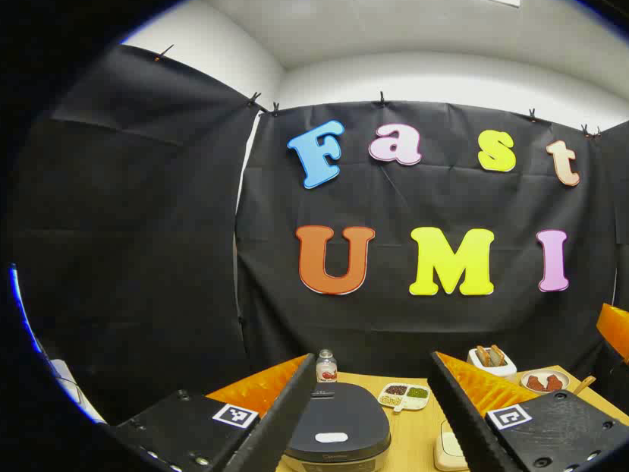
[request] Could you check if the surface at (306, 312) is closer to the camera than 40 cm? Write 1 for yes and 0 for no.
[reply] 0
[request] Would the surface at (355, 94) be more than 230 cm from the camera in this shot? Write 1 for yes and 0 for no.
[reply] 0
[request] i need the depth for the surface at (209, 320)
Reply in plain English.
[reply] Approximately 91.1 cm.
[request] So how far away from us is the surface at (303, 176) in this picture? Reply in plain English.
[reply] It's about 107.9 cm away.
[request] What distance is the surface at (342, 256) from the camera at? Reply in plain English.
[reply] Approximately 94.8 cm.
